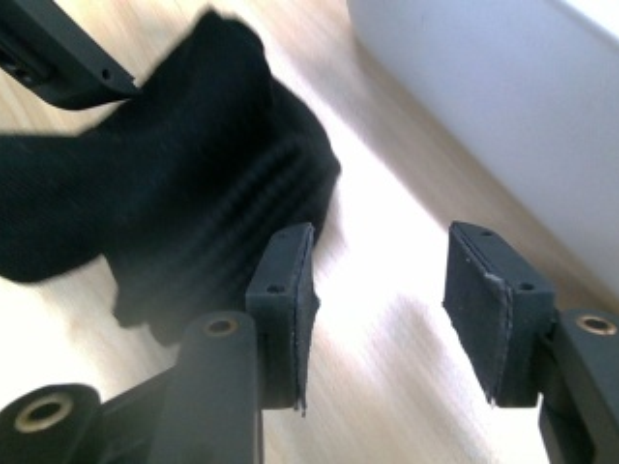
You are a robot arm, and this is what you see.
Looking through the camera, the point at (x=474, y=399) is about 12.3 cm away.
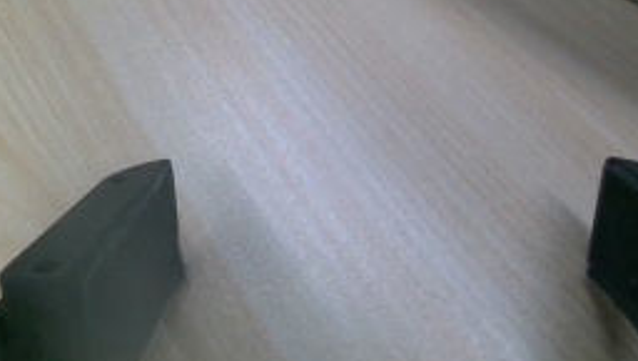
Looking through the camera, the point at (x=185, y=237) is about 10.9 cm away.
